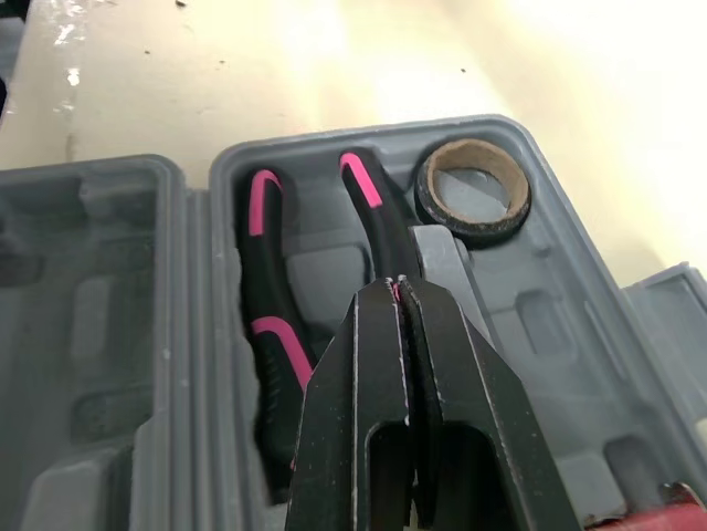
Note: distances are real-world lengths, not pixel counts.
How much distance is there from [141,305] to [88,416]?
34mm

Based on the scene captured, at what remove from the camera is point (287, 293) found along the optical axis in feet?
0.43

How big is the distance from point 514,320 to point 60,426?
132mm

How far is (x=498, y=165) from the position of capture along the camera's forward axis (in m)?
0.15

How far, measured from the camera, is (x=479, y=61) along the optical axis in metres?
0.20

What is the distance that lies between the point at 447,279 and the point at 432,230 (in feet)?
0.06

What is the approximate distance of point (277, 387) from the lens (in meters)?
0.11

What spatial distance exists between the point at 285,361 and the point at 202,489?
0.04 metres

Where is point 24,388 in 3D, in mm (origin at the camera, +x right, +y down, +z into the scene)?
(-92, 34, 122)

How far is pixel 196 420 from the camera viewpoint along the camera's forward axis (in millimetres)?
108

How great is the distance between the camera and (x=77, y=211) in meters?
0.14

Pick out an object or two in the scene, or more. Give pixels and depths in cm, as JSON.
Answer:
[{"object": "pliers", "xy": [265, 277], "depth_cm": 13.0}]

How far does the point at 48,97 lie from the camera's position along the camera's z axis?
191mm

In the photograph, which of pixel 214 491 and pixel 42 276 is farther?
pixel 42 276

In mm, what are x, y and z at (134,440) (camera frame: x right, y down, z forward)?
(-58, 46, 114)

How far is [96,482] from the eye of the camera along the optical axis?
4.12 inches

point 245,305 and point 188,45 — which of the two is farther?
point 188,45
